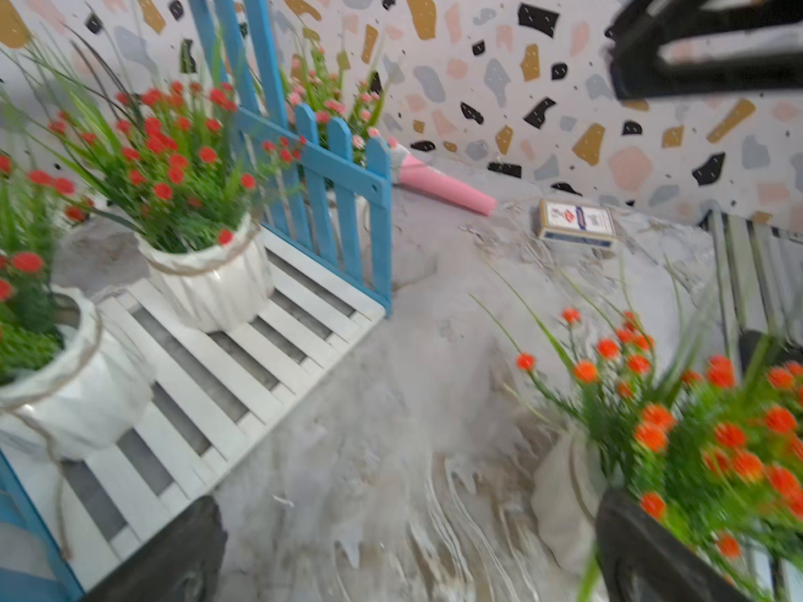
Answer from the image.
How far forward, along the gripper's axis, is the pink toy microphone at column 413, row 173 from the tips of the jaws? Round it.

Approx. 44 centimeters.

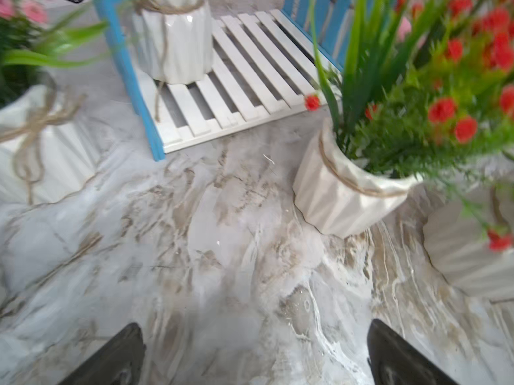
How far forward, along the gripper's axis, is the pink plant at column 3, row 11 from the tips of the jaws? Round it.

Approx. 8 centimeters.

